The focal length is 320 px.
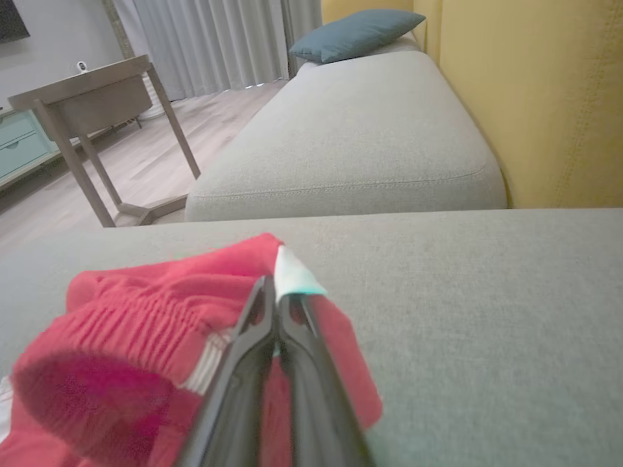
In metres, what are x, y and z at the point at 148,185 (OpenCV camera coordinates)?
(-0.867, -0.258, 1.638)

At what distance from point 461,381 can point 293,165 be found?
45.3 cm

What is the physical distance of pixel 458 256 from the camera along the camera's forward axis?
0.277 meters

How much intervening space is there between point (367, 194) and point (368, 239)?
0.680ft

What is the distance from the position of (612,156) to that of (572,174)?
4.2cm

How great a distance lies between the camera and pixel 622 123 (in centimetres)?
36.6

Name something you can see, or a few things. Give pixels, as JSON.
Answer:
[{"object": "garment", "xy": [136, 336]}]

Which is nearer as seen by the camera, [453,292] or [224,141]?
[453,292]

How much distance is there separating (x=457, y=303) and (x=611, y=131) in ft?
1.005

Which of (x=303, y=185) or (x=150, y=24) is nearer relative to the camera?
(x=303, y=185)

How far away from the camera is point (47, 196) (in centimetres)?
179.5

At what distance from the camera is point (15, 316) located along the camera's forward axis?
297 millimetres

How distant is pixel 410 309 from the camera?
232mm

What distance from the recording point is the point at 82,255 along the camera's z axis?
1.278 ft

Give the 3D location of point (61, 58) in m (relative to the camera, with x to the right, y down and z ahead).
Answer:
(-2.048, -1.452, 2.452)

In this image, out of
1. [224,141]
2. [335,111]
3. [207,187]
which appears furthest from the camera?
[224,141]

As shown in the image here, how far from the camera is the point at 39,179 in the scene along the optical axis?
2.143 metres

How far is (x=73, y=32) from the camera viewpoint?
2555mm
